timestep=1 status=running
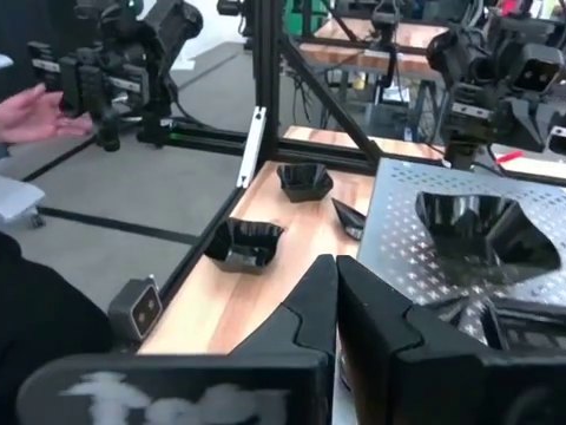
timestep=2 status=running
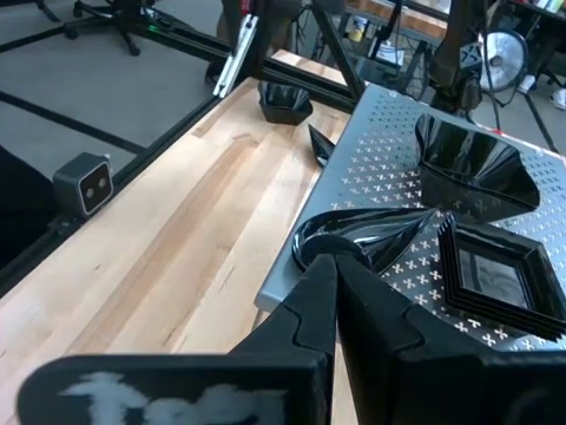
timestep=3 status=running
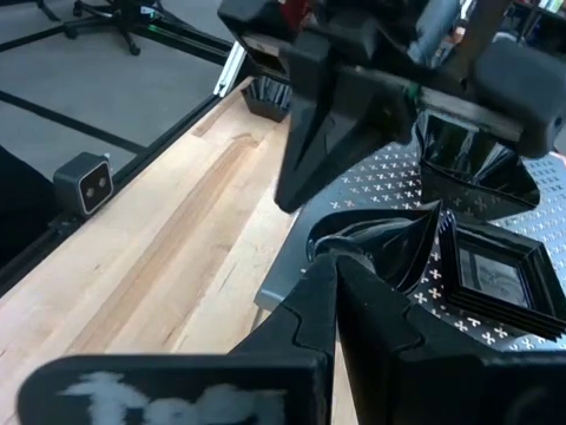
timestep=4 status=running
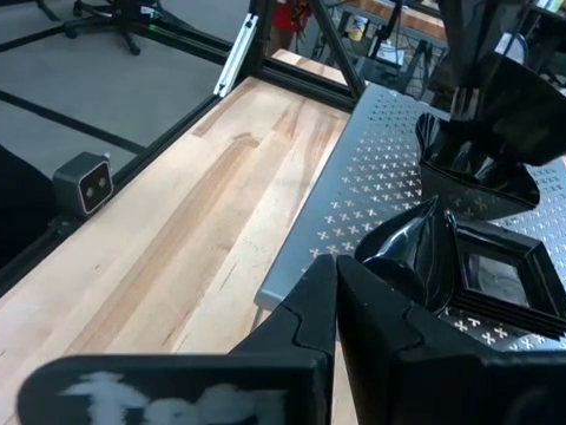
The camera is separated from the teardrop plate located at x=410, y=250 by 20.6cm.
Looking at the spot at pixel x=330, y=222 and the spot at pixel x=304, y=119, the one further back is the spot at pixel x=304, y=119.
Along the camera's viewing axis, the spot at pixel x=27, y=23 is 259.5cm out.
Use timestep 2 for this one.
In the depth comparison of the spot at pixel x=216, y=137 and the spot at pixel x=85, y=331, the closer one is the spot at pixel x=85, y=331.
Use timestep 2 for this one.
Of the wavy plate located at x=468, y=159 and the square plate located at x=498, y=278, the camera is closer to the square plate.
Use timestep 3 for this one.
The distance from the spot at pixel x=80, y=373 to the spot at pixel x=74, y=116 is 225.2cm.
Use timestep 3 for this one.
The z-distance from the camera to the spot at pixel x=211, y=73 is 264.1cm.
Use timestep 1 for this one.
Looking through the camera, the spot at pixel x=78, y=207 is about 218.6cm away.
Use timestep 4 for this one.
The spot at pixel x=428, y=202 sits 22.7cm from the camera.
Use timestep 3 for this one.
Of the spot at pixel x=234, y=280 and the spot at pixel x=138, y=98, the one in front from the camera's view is the spot at pixel x=234, y=280.
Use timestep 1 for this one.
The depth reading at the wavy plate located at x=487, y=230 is 30.6cm.
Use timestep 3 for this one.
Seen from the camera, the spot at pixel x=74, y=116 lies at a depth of 197.9cm.
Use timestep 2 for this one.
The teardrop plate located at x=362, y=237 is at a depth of 21.3cm.
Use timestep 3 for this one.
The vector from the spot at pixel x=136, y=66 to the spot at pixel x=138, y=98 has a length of 41.1cm.
